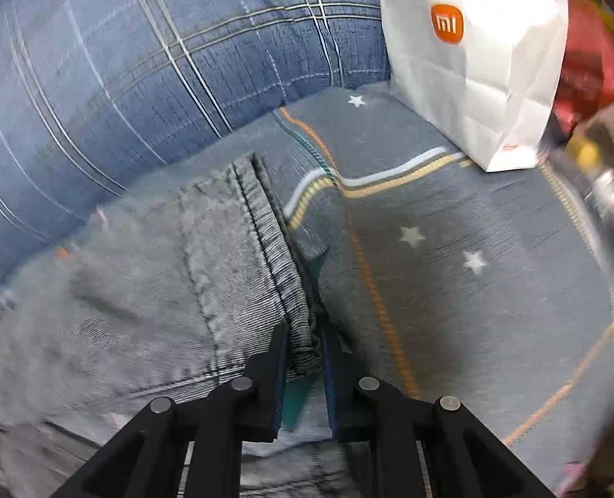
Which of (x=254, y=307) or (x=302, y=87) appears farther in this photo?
(x=302, y=87)

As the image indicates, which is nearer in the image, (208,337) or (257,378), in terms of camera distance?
(257,378)

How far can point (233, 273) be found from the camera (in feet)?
0.443

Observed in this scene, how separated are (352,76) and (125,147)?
0.929ft

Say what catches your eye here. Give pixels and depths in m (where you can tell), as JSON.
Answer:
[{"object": "white paper bag", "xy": [475, 61]}, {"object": "blue plaid pillow", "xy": [123, 96], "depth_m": 0.205}, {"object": "pants", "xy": [132, 295], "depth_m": 0.143}, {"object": "bed sheet", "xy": [449, 269], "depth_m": 0.156}, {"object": "green tag", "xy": [297, 403], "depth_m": 0.106}]

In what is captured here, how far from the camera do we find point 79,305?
0.140m

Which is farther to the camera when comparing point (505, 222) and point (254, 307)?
point (505, 222)

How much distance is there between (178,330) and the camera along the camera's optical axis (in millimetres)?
125

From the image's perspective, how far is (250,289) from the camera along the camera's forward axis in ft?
0.420

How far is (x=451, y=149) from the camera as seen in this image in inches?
7.96

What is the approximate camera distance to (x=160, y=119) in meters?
0.246

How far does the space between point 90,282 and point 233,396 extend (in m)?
0.168

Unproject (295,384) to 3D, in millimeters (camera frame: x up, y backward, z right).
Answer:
(-62, -111, -5)

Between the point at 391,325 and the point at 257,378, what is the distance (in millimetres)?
93

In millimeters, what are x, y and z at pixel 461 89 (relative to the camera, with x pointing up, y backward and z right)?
(129, -160, 124)

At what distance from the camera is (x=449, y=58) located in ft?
0.471

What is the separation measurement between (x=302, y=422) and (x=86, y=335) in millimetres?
151

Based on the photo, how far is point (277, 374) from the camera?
0.084 m
